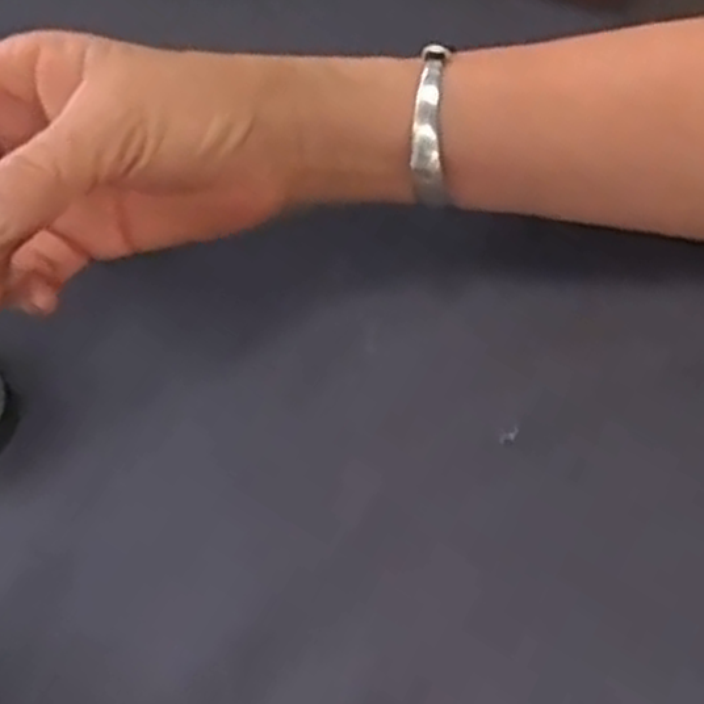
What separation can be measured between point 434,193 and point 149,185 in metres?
0.092

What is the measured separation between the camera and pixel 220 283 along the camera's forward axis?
386 mm

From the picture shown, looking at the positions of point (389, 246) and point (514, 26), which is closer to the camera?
point (389, 246)

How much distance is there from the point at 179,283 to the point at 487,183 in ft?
0.398

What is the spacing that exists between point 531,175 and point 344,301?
81mm

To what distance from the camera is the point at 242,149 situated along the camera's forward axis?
32.6 centimetres

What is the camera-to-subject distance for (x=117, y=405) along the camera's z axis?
0.375 m

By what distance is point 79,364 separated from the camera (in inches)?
15.09

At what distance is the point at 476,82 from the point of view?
335mm

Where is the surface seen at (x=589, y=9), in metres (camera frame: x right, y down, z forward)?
(0.108, -0.156, 0.447)

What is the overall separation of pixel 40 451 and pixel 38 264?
0.062 m

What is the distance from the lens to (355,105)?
334 mm

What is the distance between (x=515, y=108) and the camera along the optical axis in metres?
0.333

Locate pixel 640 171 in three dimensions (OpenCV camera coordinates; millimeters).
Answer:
(96, -60, 334)

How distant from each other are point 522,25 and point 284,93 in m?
0.179

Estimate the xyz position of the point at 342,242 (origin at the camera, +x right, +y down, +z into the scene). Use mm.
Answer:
(-3, -41, 382)

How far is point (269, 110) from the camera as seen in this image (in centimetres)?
32.7

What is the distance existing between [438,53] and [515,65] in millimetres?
27

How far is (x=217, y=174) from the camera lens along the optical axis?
0.326 meters
